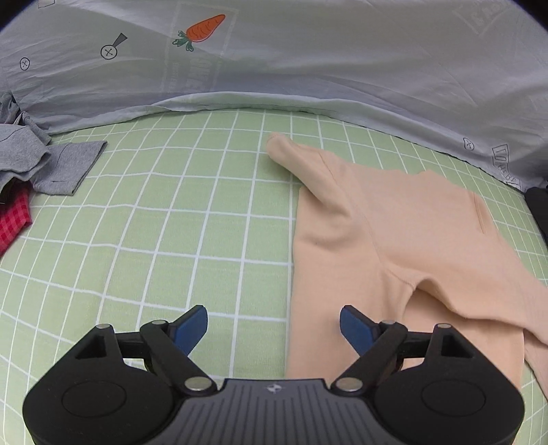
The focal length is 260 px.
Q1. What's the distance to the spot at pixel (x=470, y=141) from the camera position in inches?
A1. Approx. 12.3 inches.

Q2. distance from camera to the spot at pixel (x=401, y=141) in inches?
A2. Approx. 12.7 inches.

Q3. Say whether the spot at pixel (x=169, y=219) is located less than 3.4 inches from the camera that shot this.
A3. Nope.

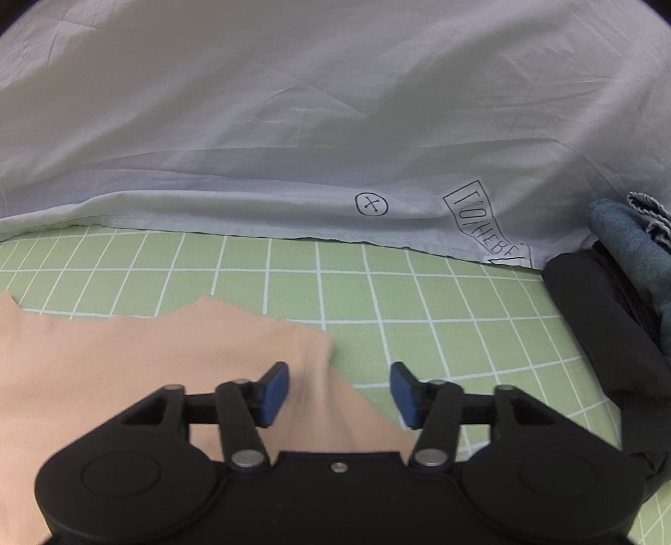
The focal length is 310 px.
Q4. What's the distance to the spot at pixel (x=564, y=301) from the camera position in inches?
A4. Approx. 8.4 inches.

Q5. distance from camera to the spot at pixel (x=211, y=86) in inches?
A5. Approx. 6.9 inches.

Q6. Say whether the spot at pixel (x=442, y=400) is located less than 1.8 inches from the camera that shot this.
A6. Nope.

